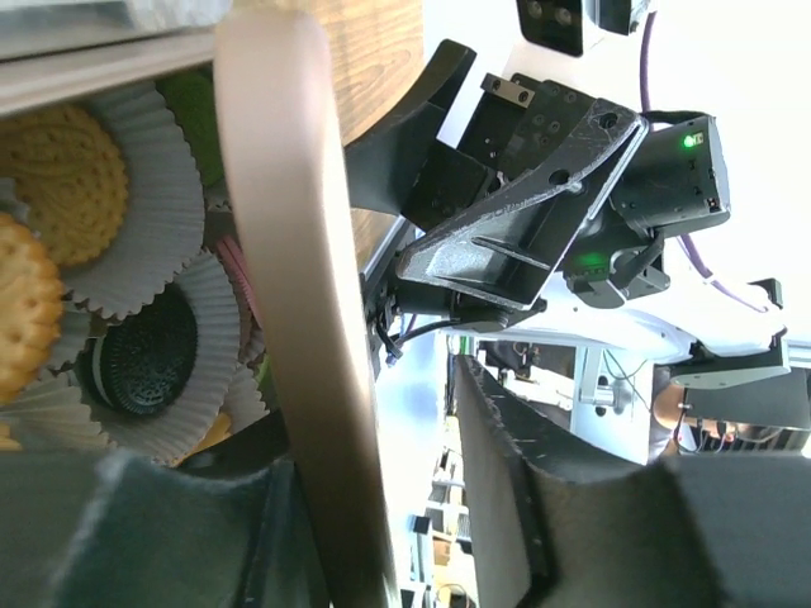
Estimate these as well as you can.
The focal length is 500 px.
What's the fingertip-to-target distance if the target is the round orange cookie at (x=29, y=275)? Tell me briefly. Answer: Distance is 9.4 centimetres.
